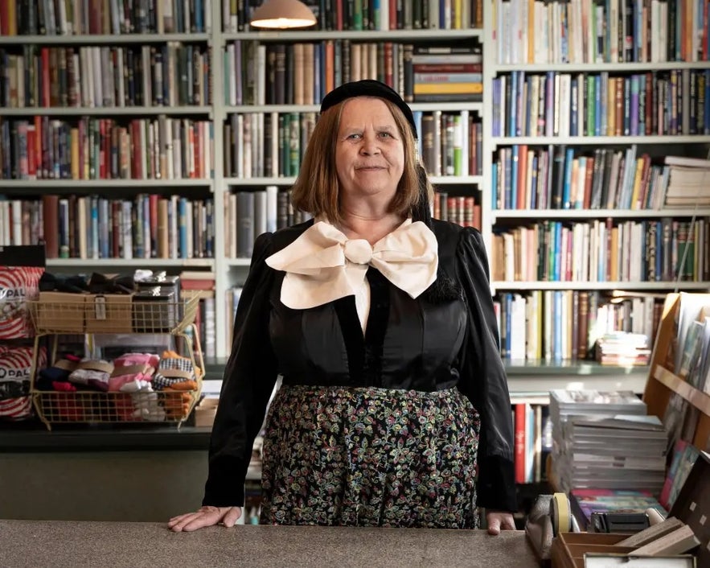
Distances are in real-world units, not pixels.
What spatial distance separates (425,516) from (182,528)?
1.44ft

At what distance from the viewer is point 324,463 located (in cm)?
160

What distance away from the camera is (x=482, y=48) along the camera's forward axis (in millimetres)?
3650

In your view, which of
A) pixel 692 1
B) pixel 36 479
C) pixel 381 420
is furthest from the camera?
pixel 692 1

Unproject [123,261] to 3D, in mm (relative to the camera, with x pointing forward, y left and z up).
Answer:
(3762, 982, 94)

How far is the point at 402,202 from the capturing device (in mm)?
1762

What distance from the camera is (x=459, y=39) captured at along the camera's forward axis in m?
3.80

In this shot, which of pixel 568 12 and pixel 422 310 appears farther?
pixel 568 12

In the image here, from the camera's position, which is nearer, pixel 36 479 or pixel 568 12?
pixel 36 479

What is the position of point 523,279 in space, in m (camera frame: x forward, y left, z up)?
(3.76, -0.71, 0.02)

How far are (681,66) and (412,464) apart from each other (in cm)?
264

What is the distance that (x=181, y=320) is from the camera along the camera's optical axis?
2416 millimetres

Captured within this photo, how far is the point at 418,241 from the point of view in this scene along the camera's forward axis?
5.60ft

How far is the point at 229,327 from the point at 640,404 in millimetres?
1770

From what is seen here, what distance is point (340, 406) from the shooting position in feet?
5.24

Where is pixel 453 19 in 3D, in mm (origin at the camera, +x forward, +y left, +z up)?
(3646, -407, 1086)

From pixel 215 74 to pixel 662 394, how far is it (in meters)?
2.15

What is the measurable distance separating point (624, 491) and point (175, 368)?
136cm

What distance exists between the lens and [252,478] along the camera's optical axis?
360 cm

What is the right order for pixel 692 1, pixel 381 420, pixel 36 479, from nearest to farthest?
1. pixel 381 420
2. pixel 36 479
3. pixel 692 1

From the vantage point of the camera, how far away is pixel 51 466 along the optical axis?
8.11 ft

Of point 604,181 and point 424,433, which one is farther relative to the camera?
point 604,181

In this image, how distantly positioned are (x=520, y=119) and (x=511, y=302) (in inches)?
30.0
